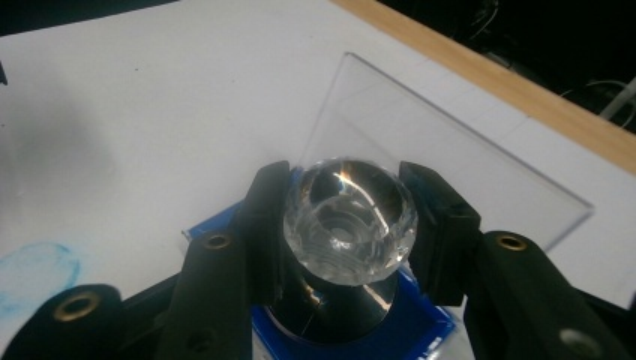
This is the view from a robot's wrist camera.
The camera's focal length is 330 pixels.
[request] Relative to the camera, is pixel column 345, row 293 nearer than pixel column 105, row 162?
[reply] yes
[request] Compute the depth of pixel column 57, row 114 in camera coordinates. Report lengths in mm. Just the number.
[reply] 267
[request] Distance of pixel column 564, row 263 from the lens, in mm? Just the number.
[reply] 210
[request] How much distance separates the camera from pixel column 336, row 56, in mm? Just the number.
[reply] 355
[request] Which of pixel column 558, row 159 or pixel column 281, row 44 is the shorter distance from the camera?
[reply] pixel column 558, row 159
